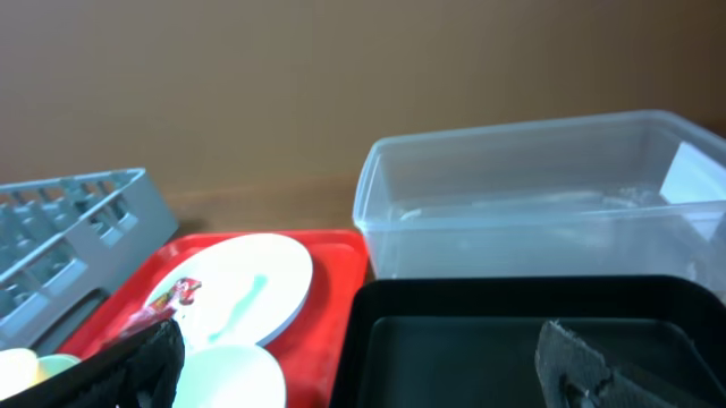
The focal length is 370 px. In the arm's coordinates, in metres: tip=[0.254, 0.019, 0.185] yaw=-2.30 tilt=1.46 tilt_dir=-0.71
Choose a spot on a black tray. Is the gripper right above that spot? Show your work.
Black tray: at (442, 334)
Where the gripper would land: below the picture
Error right in the picture ≈ 0.040 m
Error up in the picture ≈ 0.154 m
Picture right, in the arm's axes = (cos(yaw), sin(yaw)) = (cos(-2.30), sin(-2.30)) = (-0.666, -0.746)
Picture up, in the arm's axes = (-sin(yaw), cos(yaw)) = (0.746, -0.666)
Move = error right * picture right + error up * picture up = 0.040 * (-0.666, -0.746) + 0.154 * (0.746, -0.666) = (0.088, -0.132) m
New position = tip + move = (0.254, 0.019) + (0.088, -0.132) = (0.342, -0.113) m
Distance to move = sqrt(0.088^2 + (-0.132)^2) = 0.159 m
Lined up (within 0.02 m)? 0.159 >= 0.02, so no
